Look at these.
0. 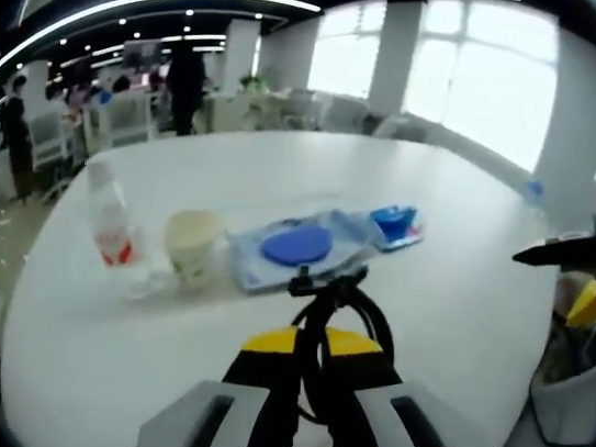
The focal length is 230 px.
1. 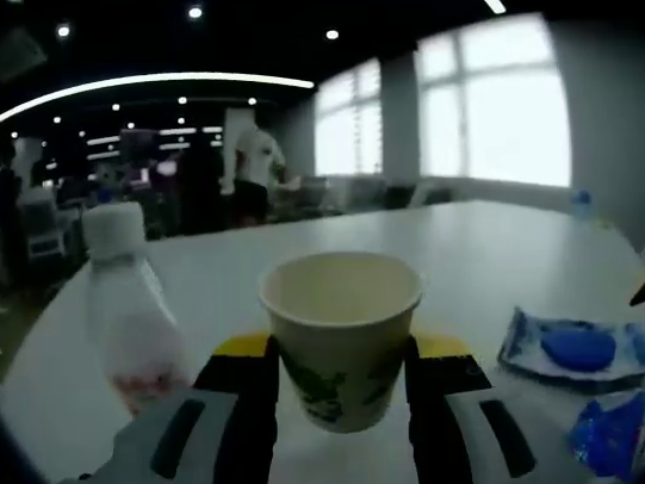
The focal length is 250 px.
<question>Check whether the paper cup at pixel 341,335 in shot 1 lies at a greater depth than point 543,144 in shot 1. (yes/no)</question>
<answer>no</answer>
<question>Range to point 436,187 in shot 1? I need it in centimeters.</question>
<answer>254 cm</answer>
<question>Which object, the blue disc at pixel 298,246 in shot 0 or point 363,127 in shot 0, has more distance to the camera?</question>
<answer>point 363,127 in shot 0</answer>
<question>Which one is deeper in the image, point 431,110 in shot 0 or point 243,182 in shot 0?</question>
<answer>point 431,110 in shot 0</answer>
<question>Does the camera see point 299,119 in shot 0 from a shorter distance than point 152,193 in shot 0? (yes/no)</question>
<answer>no</answer>
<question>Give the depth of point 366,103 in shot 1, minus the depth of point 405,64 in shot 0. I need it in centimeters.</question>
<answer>101 cm</answer>
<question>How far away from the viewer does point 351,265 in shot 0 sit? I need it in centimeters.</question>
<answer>34 cm</answer>
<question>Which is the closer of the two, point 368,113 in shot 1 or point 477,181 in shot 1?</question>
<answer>point 477,181 in shot 1</answer>
